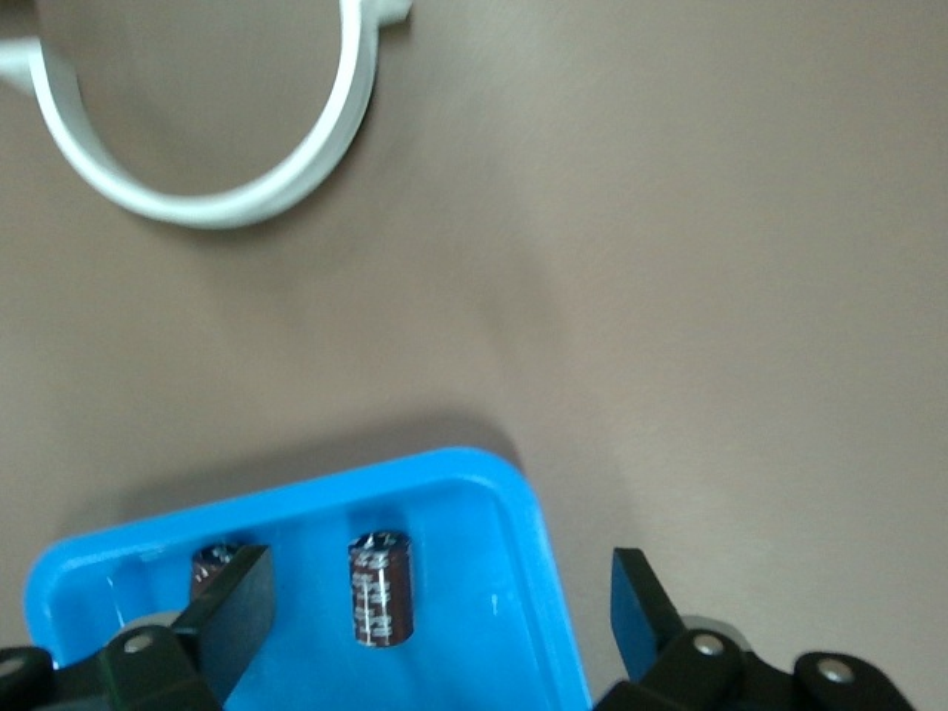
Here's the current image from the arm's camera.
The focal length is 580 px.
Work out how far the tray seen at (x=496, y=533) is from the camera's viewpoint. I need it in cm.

28.2 centimetres

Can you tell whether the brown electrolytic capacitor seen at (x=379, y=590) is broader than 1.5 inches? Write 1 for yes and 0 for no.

0

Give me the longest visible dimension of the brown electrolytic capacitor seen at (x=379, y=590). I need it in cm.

4.9 centimetres

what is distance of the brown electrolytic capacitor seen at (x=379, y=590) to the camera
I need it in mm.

242 millimetres

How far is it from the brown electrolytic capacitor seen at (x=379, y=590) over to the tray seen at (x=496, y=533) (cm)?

6.5 centimetres

